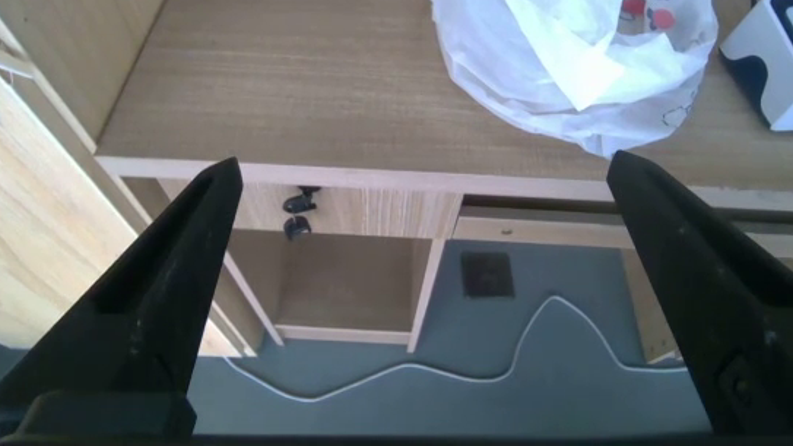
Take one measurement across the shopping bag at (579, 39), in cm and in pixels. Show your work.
Physical size ≈ 24.7 cm
Opposite edges: (438, 39), (716, 39)
Size in pixels = 716 − 438 = 278 px
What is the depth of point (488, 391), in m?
0.962
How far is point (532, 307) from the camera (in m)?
1.053
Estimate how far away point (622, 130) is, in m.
0.381
